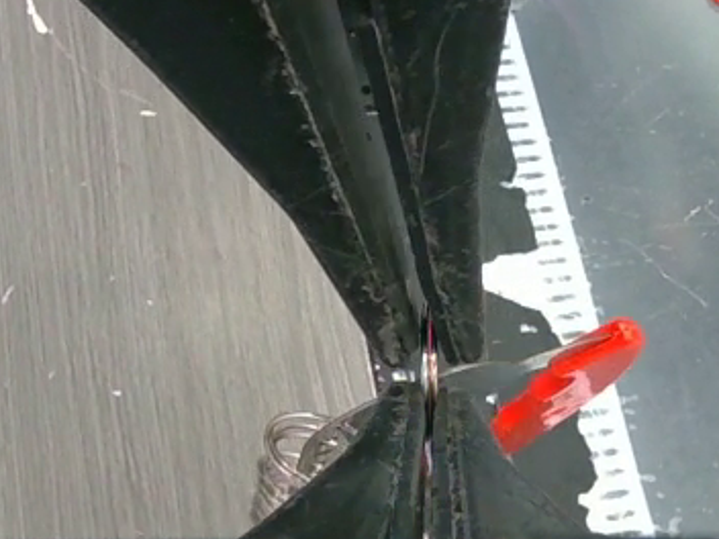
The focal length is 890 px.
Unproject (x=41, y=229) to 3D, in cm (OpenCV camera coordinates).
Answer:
(-16.4, -2.0, 47.6)

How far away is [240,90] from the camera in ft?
0.319

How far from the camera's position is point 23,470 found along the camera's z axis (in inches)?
17.04

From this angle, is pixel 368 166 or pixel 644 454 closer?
pixel 368 166

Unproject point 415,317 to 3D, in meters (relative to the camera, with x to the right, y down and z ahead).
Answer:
(0.009, 0.007, 0.132)

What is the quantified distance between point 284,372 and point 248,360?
20 millimetres

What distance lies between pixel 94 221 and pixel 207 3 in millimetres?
411

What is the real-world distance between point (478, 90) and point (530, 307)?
1.278 feet

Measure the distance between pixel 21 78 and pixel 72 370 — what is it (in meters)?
0.171

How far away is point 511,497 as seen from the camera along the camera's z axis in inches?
3.64

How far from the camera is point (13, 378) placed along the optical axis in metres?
0.448

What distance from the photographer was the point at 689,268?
1.627 feet

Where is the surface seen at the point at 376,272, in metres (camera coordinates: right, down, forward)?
(0.003, 0.001, 0.120)

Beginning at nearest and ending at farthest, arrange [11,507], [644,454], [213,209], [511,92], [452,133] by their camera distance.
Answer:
[452,133] → [11,507] → [644,454] → [213,209] → [511,92]

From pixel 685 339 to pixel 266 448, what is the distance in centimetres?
23.7

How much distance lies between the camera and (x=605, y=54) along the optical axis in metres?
0.544

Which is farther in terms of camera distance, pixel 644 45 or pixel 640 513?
pixel 644 45

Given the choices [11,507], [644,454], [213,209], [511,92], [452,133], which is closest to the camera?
[452,133]

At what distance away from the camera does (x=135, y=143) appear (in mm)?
497

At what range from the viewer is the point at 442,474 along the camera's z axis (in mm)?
102

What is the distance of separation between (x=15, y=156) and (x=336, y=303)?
18.9 cm

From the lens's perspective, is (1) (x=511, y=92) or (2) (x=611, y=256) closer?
(2) (x=611, y=256)

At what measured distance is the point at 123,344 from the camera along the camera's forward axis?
0.458m
